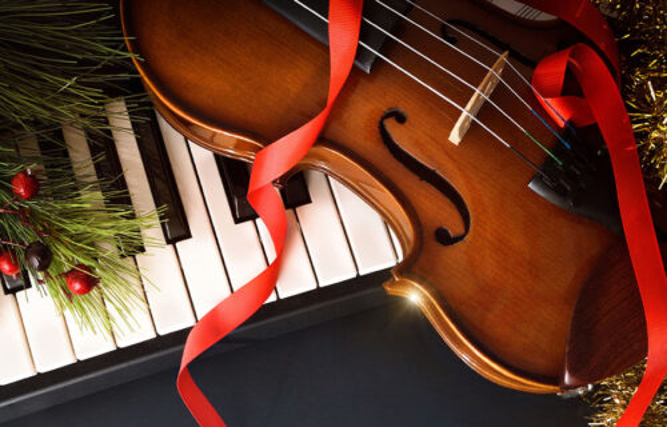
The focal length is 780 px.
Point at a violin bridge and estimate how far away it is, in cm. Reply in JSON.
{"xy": [478, 100], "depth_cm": 40.6}
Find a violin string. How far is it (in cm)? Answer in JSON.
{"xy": [467, 84], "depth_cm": 40.6}
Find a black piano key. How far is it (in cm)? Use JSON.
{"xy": [160, 175], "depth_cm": 44.2}
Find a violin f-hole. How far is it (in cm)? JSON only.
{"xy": [427, 178], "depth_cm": 41.0}
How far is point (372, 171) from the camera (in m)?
0.41
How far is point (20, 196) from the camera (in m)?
0.39
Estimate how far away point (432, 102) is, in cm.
41.3
